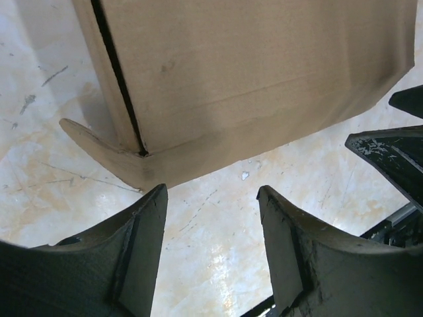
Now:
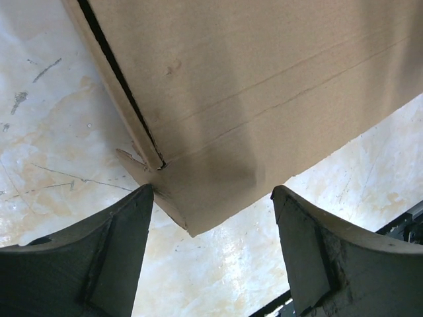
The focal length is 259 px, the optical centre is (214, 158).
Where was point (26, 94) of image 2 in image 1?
[34, 96]
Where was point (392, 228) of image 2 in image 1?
[373, 235]
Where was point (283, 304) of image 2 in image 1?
[270, 307]
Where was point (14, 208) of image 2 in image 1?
[17, 201]
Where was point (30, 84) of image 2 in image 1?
[38, 88]
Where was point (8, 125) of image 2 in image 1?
[16, 124]
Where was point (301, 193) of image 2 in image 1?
[284, 195]
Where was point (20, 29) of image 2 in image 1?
[33, 40]
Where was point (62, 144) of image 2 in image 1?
[64, 143]
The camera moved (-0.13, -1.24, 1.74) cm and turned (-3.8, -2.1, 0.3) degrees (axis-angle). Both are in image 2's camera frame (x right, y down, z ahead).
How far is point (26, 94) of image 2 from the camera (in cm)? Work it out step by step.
In image 1: (34, 96)
Lens distortion: small
With the camera's turn undone = (34, 96) rotated by (3.8, 2.1, -0.3) degrees = (44, 80)
Shift in x = 44 − 26 = 18 px
Pixels from centre = 44 − 214 = -170 px
Depth = (focal length × move right − pixels from centre × move ahead) / shift = (259 × (-0.13) − (-170) × 1.74) / 18 = (-33.67 − (-295.8)) / 18 = 262.13 / 18 = 14.6 cm
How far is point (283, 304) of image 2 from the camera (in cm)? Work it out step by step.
In image 1: (270, 307)
Lens distortion: small
With the camera's turn undone = (270, 307) rotated by (3.8, 2.1, -0.3) degrees = (279, 286)
Shift in y = 286 − 304 = -18 px
Pixels from centre = 286 − 158 = 128 px
Depth = (focal length × move down − pixels from centre × move ahead) / shift = (259 × (-1.24) − 128 × 1.74) / (-18) = (-321.16 − 222.72) / (-18) = -543.88 / (-18) = 30.2 cm
